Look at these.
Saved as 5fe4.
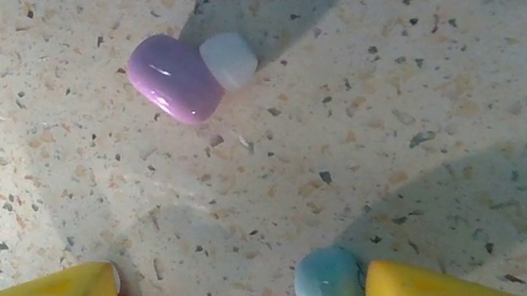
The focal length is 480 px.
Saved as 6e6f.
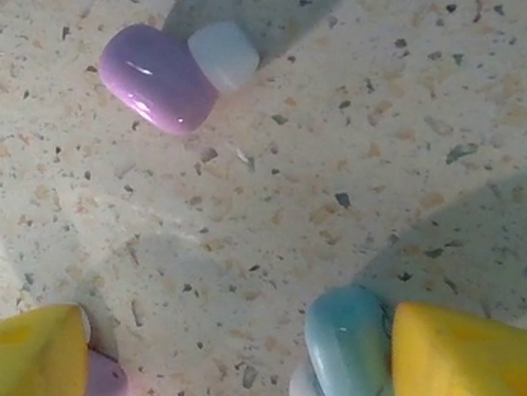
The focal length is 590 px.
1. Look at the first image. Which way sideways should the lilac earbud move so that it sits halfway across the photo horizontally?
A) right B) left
A)
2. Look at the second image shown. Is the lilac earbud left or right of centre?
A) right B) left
B)
